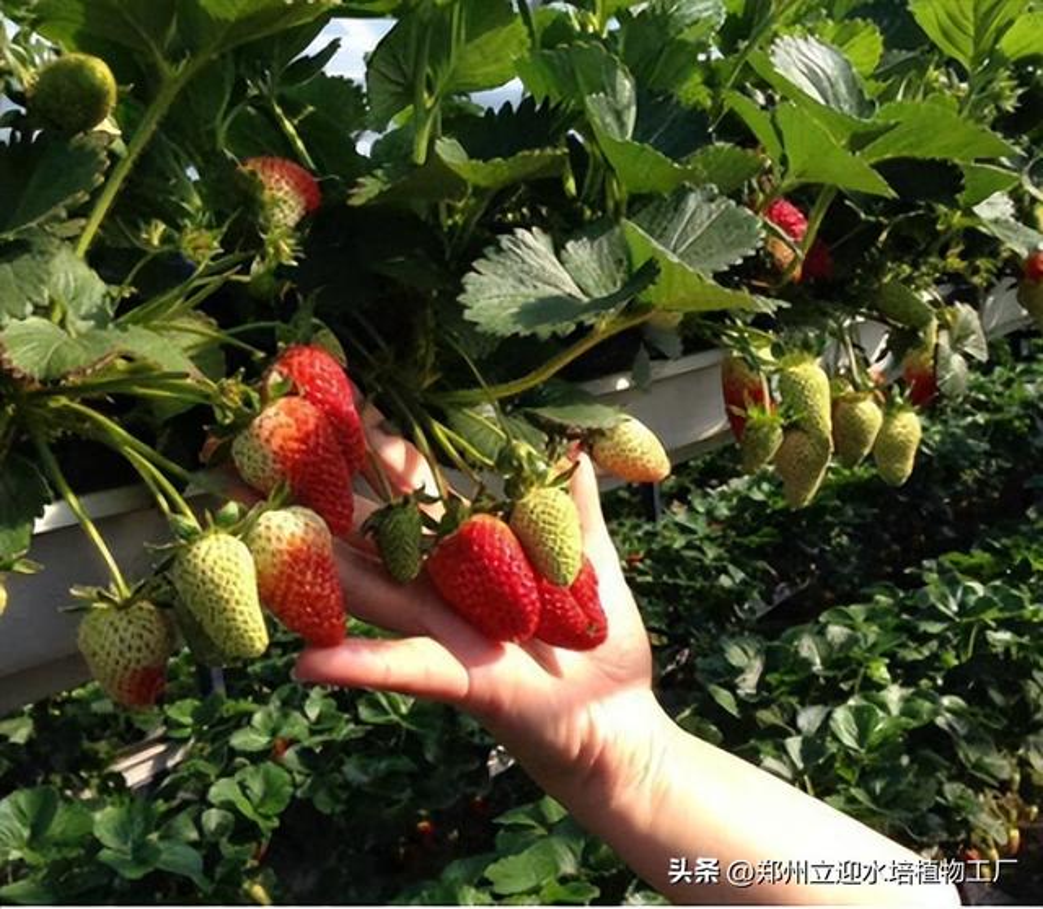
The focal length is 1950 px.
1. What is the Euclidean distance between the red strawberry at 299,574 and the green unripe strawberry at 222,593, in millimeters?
40mm.
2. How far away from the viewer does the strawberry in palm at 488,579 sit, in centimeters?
71.6cm.
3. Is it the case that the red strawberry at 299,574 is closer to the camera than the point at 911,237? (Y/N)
Y.
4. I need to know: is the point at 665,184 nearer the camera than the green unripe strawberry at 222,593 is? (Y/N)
N.
